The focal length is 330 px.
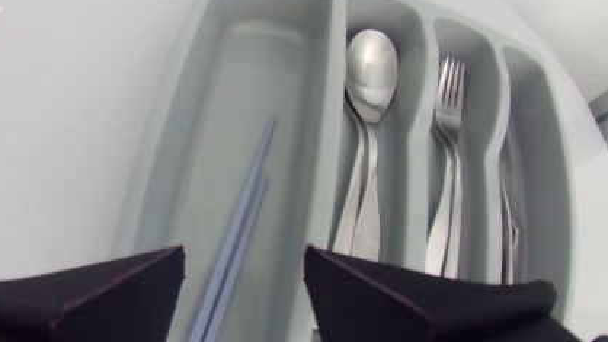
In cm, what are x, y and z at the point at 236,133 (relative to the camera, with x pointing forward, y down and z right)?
(20.6, -2.4, -4.3)

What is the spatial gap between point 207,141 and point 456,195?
0.173 metres

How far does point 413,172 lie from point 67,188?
22.0 cm

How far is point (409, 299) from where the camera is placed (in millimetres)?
64

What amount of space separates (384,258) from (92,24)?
0.291 metres

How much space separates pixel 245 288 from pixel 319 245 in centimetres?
6.0

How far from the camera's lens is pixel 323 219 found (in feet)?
0.482

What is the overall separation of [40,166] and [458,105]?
316 millimetres

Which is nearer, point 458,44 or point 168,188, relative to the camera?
point 168,188

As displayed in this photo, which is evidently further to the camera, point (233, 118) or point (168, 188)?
point (233, 118)

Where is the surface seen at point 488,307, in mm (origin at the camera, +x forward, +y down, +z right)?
(54, 26, 37)

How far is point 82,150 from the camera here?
18.4 cm

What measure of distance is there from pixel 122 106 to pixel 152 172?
0.093m

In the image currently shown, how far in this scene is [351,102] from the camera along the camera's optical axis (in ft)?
0.727

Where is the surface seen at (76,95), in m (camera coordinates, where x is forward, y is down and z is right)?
(0.196, -0.057, -0.165)

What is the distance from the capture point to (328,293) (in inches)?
3.96

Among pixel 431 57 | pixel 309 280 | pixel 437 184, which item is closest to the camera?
pixel 309 280

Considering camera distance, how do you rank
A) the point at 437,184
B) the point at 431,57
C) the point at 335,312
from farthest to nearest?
the point at 437,184
the point at 431,57
the point at 335,312

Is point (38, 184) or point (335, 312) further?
point (38, 184)

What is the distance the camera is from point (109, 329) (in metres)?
0.059

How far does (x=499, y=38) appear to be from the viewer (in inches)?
8.54

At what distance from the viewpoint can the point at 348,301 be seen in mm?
87

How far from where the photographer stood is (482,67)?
0.224 m
